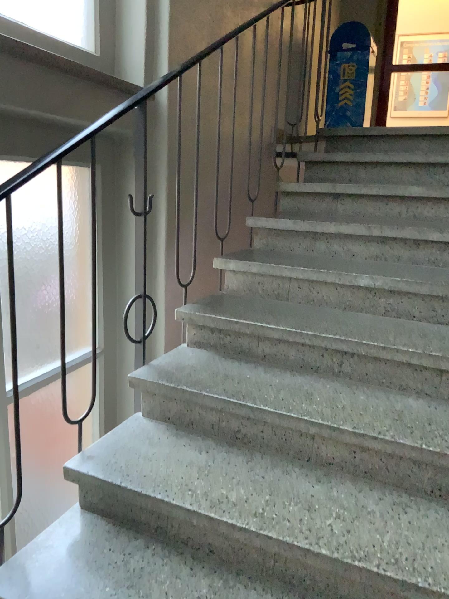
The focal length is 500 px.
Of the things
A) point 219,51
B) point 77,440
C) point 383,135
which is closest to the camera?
point 77,440

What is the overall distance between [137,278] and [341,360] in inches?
42.3

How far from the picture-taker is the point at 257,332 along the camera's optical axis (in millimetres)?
1808

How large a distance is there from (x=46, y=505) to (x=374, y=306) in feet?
4.84

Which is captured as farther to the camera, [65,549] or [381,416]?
[381,416]

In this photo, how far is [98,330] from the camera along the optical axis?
1642 millimetres

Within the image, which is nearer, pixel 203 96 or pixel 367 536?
pixel 367 536

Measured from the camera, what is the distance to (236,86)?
2.22 m

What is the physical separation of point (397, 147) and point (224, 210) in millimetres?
1067

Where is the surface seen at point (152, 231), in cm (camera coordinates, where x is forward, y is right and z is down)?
(233, -34, -29)

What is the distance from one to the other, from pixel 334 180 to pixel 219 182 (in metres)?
0.75

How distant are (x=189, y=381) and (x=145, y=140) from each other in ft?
3.80

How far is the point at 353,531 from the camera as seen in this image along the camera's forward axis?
3.96 ft

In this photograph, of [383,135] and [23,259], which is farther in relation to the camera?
[383,135]

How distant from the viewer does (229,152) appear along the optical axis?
225 centimetres

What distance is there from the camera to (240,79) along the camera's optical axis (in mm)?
2234

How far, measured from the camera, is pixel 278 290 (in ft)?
6.80

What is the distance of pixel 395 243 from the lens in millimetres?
2158

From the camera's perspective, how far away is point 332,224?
7.40ft

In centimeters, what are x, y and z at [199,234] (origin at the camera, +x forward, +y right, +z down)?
(257, -13, -30)

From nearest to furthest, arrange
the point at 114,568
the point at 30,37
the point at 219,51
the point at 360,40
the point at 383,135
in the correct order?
the point at 114,568 < the point at 30,37 < the point at 219,51 < the point at 383,135 < the point at 360,40

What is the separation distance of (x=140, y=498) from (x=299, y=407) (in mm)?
524

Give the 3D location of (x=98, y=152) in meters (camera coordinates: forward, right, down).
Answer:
(2.23, -0.56, -0.63)
